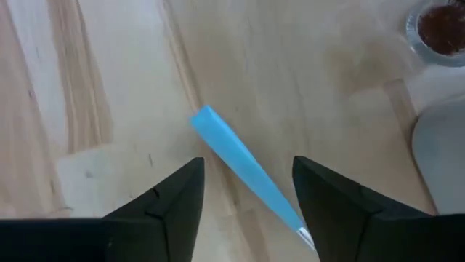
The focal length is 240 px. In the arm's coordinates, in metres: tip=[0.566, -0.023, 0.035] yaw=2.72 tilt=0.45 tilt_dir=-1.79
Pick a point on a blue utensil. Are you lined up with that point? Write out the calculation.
Blue utensil: pixel (243, 167)
Spot straight below the gripper: (254, 166)
Offset right in the picture ≈ -0.006 m
Offset up in the picture ≈ -0.002 m
Picture right, in the arm's axes = (cos(yaw), sin(yaw)) = (cos(2.72), sin(2.72)) = (-0.912, 0.409)
Picture up, in the arm's axes = (-sin(yaw), cos(yaw)) = (-0.409, -0.912)
Move = offset right · picture right + offset up · picture up = -0.006 · (-0.912, 0.409) + (-0.002) · (-0.409, -0.912) = (0.006, -0.001) m
New position = tip + move = (0.566, -0.023) + (0.006, -0.001) = (0.572, -0.024) m
Distance to move = √(0.006² + (-0.001)²) = 0.006 m
Lined up (within 0.02 m)? 0.006 < 0.02, so yes
